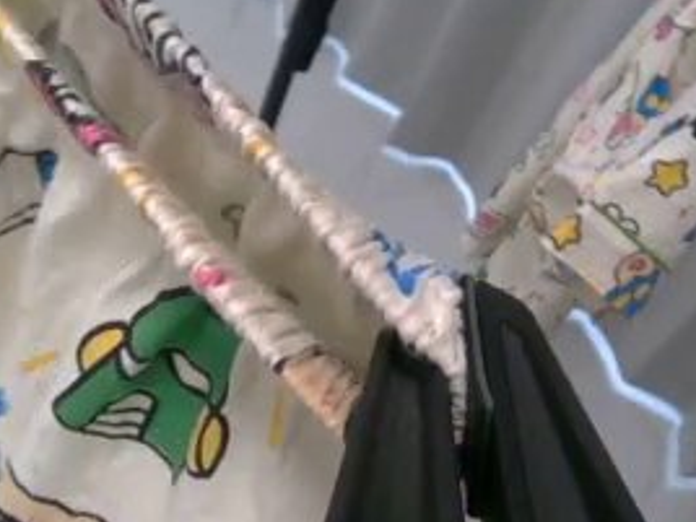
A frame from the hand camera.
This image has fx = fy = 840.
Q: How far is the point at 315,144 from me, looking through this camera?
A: ~160.4 cm
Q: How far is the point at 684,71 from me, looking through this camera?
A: ~59.5 cm
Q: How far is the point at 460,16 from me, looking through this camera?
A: ~147.9 cm
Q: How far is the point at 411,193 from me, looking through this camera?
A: ~160.0 cm
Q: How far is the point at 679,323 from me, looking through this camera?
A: ~136.5 cm
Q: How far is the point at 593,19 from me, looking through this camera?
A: ~134.2 cm
